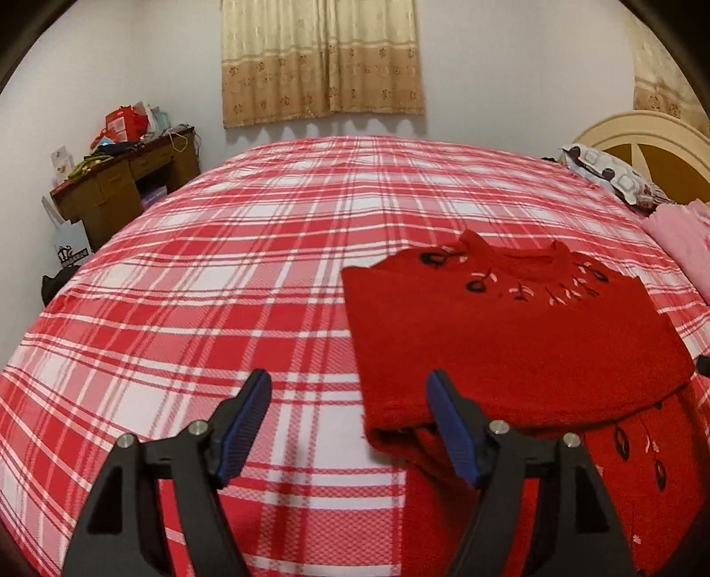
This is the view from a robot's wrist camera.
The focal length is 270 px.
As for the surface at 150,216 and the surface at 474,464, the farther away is the surface at 150,216.
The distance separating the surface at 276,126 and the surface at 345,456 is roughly 2263mm.
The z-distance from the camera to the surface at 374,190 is 454mm.
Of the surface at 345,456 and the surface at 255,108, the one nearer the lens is the surface at 345,456.
